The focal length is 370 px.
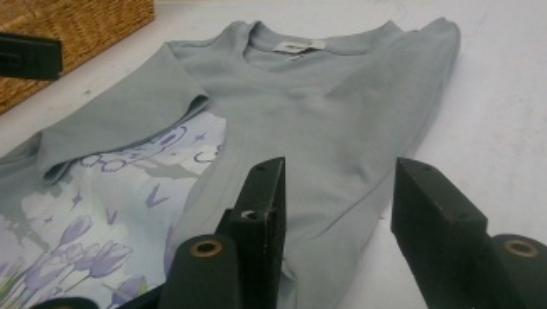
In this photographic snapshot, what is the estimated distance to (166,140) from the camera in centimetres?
29.9

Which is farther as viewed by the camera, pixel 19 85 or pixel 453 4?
pixel 19 85

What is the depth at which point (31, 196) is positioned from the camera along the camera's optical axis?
291 millimetres

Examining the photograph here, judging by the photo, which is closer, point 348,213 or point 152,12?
point 348,213

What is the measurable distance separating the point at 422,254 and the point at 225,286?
0.149 ft

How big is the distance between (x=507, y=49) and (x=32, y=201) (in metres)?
0.364

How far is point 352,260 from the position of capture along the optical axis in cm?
16.3

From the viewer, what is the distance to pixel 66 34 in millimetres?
481

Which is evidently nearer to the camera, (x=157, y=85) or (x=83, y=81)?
(x=157, y=85)

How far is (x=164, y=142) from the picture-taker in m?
0.298

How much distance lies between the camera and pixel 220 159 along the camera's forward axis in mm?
250

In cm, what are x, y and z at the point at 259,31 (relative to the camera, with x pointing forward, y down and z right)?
(38.8, -12.7, -1.4)

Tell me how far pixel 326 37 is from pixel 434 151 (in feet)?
0.594

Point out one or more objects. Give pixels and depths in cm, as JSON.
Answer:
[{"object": "shirt", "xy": [330, 93], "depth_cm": 26.2}]

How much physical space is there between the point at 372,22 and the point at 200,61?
17.7 cm

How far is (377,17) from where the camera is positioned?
35.6 cm

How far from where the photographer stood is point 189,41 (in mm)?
433

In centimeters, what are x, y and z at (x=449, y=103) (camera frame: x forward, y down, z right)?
(22.8, -3.3, 11.4)
